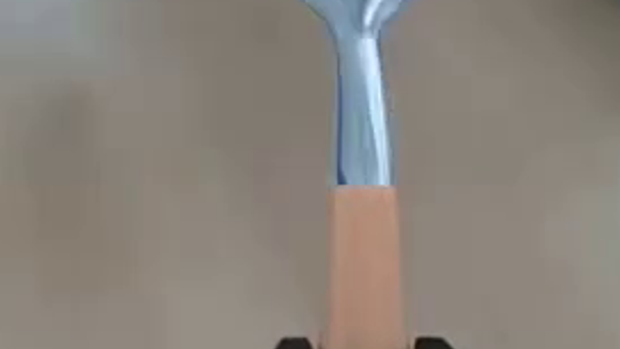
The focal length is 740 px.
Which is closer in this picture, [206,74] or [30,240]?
[30,240]

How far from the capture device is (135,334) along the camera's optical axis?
22.7 cm

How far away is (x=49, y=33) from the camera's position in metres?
0.292

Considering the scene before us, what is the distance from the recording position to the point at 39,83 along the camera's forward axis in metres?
0.276

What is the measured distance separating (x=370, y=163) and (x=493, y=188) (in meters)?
0.205

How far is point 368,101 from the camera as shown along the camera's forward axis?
4.57 inches

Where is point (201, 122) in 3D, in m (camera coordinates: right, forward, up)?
(-0.041, 0.285, 0.019)

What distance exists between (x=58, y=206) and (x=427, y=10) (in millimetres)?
200

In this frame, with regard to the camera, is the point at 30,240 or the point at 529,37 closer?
the point at 30,240

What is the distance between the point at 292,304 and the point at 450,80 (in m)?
0.140

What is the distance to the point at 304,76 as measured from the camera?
0.315 m

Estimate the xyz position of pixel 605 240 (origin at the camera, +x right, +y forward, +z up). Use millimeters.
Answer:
(120, 306, -27)

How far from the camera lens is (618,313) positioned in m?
0.284

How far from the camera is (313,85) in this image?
0.313m

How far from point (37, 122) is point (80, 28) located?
0.165 ft

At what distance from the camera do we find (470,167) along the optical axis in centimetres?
30.9

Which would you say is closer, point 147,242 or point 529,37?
point 147,242
